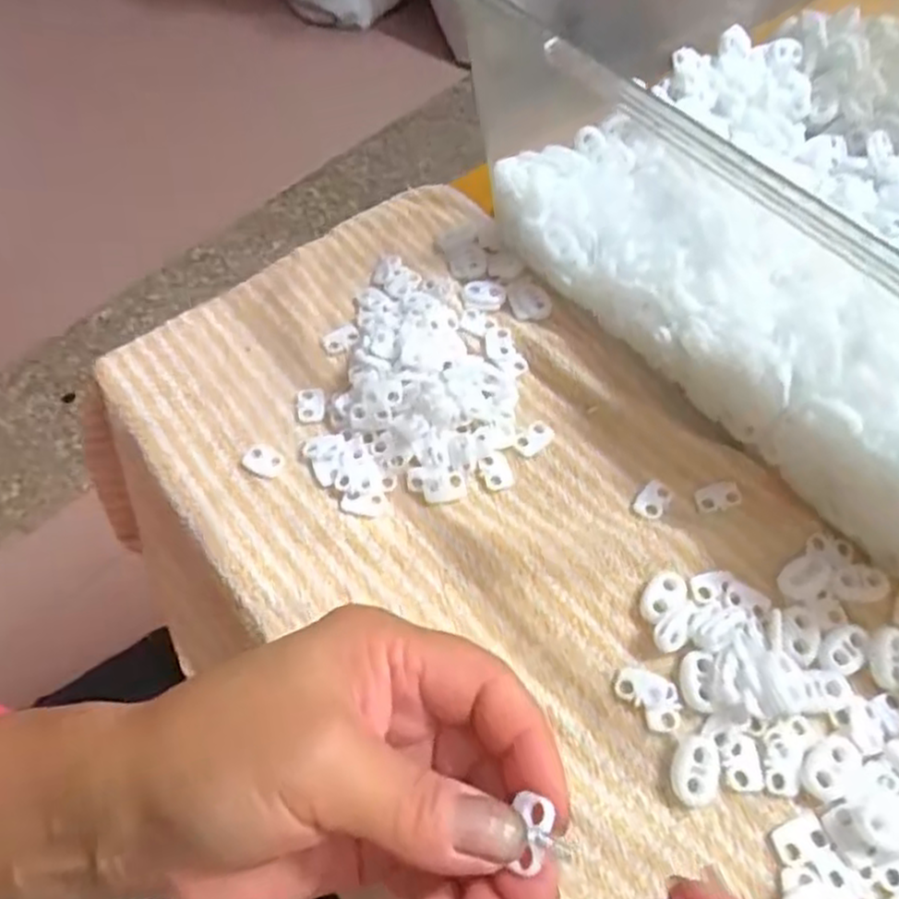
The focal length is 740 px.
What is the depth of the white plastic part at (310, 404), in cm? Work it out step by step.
Edges: (310, 389), (310, 424)
Real size ≈ 1.6 cm
Size in the image = 424 - 389 = 35 px
Distance = focal length × real size / size in the image = 740 × 1.6 / 35 = 33.8 cm
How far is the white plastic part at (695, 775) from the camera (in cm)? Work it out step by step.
Edges: (695, 734), (695, 808)
Real size ≈ 2.6 cm
Size in the image = 808 - 734 = 74 px
Distance = focal length × real size / size in the image = 740 × 2.6 / 74 = 26.0 cm
